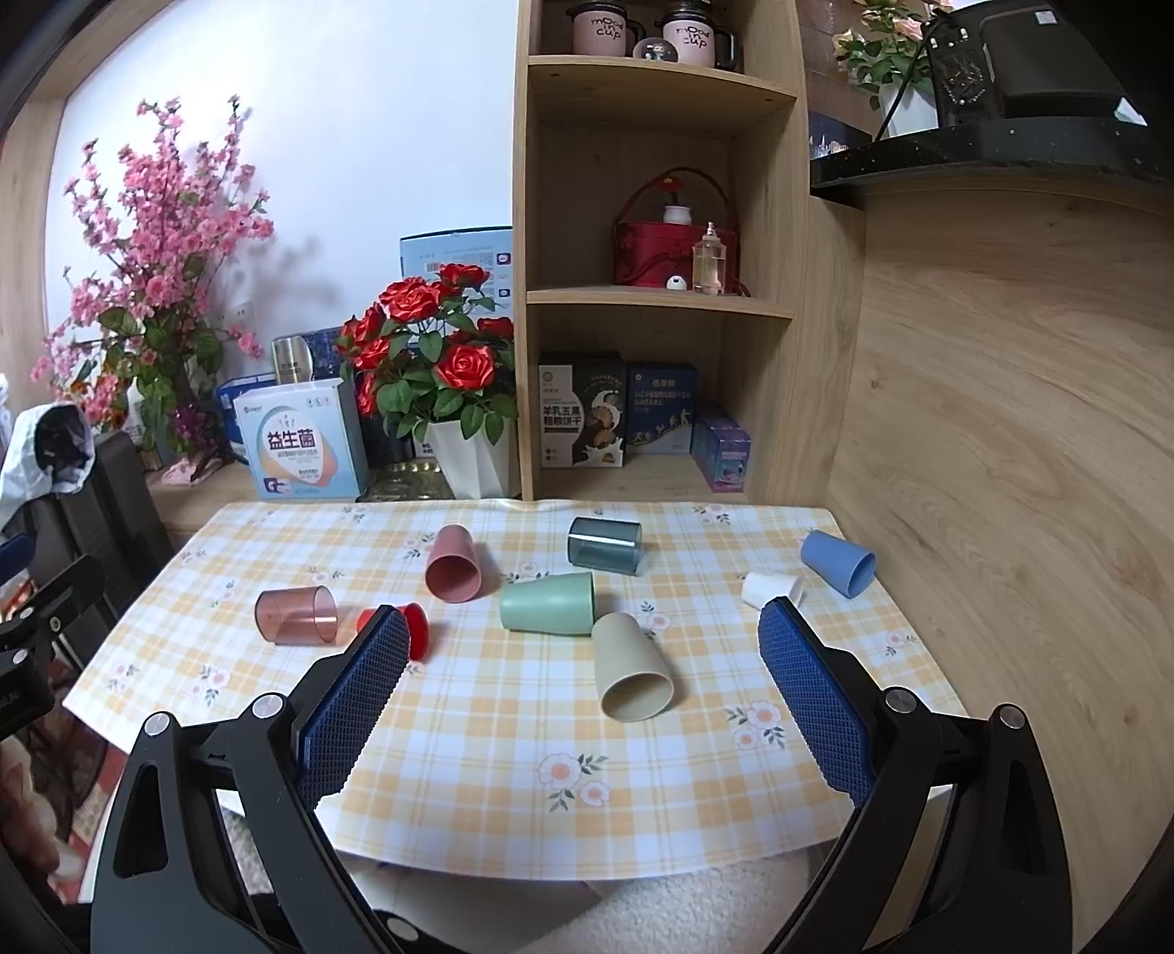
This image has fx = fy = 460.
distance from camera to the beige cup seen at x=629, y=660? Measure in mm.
397 millimetres.

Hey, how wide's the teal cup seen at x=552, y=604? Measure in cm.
6 centimetres.

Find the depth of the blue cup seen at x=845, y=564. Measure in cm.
54 centimetres.

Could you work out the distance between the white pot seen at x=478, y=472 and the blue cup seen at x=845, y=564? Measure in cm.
59 centimetres.

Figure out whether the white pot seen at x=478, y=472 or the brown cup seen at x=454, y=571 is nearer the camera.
The brown cup.

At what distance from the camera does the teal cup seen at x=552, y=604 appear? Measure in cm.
49 centimetres.

